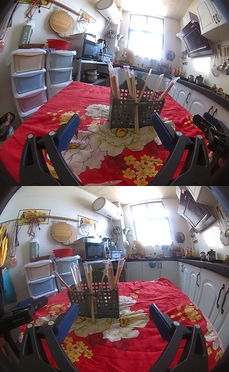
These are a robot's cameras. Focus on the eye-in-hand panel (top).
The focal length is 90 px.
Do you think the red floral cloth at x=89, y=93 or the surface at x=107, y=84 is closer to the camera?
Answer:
red floral cloth at x=89, y=93
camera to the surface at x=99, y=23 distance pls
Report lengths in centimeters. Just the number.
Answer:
162.6
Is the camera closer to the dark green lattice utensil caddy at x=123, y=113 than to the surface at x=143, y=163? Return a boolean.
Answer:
False
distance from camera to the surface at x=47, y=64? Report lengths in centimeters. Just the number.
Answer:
61.7
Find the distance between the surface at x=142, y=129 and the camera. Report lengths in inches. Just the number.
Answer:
10.1
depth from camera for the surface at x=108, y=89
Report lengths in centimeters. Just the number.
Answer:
63.2
